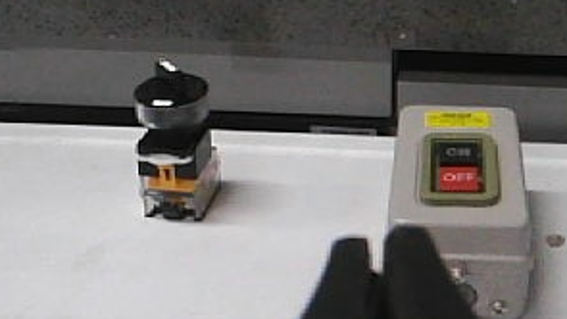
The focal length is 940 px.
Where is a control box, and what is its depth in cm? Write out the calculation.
Position in the image: (458, 173)
Endpoints: (389, 213), (527, 213)
Size in pixels = 527 - 389 = 138 px
True size ≈ 5.5 cm
Depth = focal length · true size / size in pixels = 940 · 5.5 / 138 = 37.5 cm
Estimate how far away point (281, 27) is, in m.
0.507
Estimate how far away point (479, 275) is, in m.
0.381
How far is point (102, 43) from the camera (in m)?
0.530
